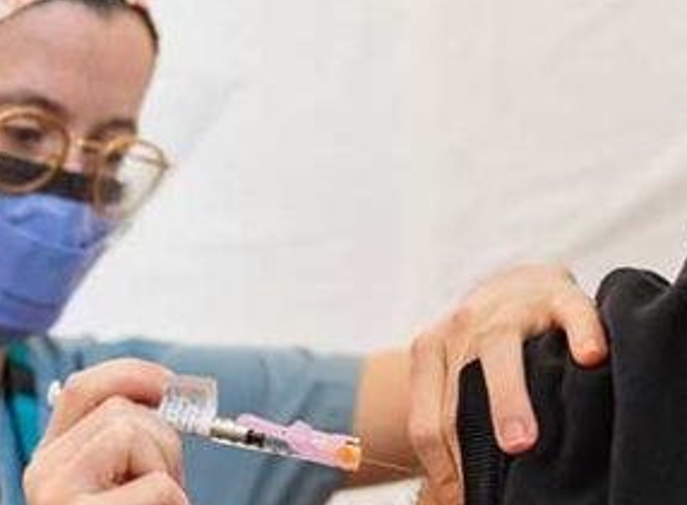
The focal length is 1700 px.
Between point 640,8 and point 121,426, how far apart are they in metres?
1.13

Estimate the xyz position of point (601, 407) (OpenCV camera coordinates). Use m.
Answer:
(0.13, 0.08, 0.86)

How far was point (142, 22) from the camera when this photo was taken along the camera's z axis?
1609 mm

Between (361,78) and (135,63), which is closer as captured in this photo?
(135,63)

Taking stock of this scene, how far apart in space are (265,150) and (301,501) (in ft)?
2.45

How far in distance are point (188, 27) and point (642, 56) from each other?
62cm

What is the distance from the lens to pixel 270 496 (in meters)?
1.67

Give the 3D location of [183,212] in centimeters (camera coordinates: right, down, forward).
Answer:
(-22, -5, 232)

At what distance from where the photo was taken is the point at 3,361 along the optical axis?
1664 millimetres

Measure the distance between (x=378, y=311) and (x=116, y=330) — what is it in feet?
1.17

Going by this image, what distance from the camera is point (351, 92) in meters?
2.33

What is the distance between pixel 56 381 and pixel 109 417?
549mm

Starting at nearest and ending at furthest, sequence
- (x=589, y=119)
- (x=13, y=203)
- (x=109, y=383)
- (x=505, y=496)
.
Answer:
(x=505, y=496)
(x=109, y=383)
(x=13, y=203)
(x=589, y=119)

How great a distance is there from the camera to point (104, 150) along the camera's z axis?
156 cm

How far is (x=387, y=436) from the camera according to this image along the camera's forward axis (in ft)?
5.48

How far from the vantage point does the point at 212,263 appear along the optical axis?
233cm

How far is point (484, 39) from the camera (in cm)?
223

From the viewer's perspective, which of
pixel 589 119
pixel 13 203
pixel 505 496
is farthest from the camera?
pixel 589 119

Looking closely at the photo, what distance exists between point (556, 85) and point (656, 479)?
1.39m

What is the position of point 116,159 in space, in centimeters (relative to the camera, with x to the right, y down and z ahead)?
(-21, -8, 157)

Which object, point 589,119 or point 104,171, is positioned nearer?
point 104,171

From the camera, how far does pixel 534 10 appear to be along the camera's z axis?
217 cm

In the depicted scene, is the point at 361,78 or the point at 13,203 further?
the point at 361,78
